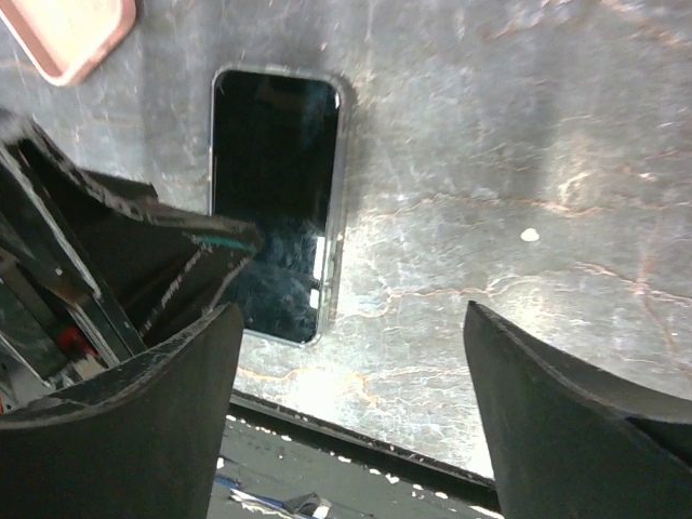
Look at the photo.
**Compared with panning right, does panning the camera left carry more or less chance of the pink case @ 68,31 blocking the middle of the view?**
more

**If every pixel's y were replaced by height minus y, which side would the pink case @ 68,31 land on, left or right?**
left

